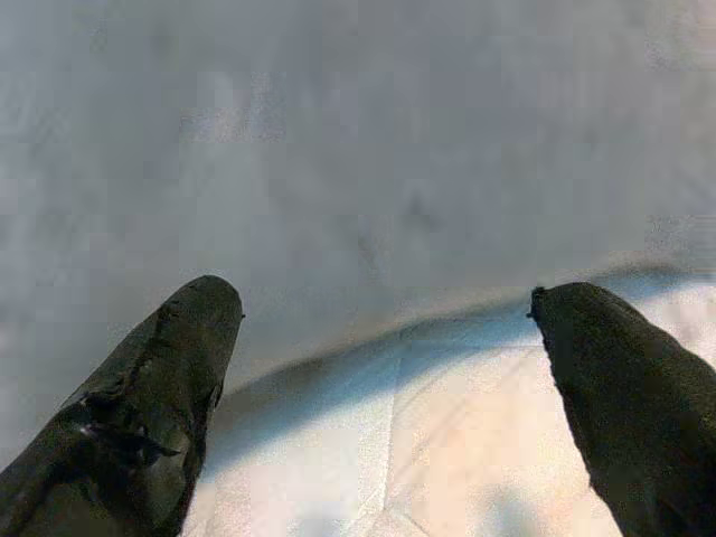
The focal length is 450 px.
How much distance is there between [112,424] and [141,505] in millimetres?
13

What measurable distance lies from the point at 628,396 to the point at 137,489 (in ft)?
0.244

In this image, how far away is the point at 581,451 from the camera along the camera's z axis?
8.0 cm

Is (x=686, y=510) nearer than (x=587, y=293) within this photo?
Yes

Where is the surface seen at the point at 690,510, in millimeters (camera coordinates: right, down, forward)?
(44, 32, 59)

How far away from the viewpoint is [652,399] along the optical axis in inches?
2.60

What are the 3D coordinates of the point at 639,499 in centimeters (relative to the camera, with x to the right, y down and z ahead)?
(4.2, 3.5, 6.7)

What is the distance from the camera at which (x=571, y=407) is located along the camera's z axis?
8.4 cm

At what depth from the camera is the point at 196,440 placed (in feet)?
0.233

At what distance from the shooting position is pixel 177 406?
0.068 metres

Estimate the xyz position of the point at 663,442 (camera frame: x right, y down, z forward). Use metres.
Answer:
(0.044, 0.026, 0.063)

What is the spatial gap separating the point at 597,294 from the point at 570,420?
0.025 meters

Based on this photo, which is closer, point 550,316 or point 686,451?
point 686,451

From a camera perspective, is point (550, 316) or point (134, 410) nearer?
point (134, 410)

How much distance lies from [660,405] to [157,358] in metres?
0.076

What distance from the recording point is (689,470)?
0.059 metres

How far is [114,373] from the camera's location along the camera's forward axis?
0.066 meters

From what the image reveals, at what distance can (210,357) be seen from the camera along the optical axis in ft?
0.274

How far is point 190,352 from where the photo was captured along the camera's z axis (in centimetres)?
7.7

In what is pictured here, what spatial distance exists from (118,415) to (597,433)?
0.250 ft
